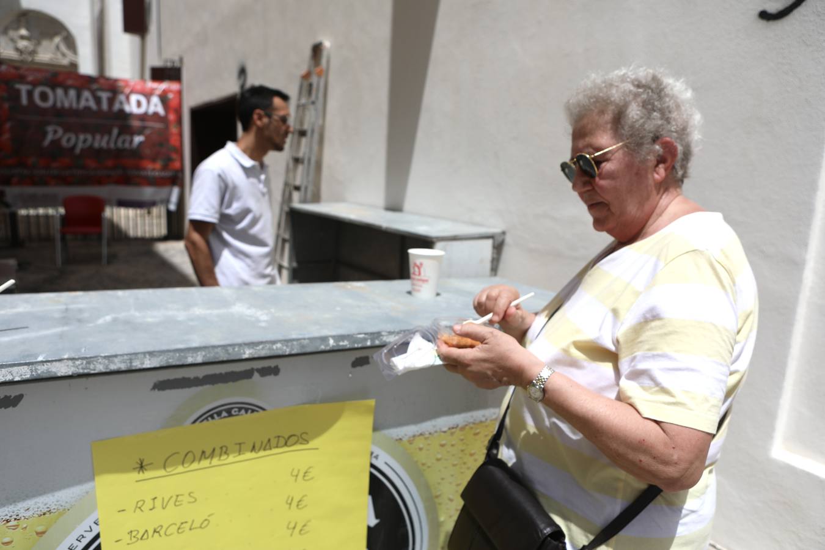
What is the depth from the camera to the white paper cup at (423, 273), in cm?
198.5
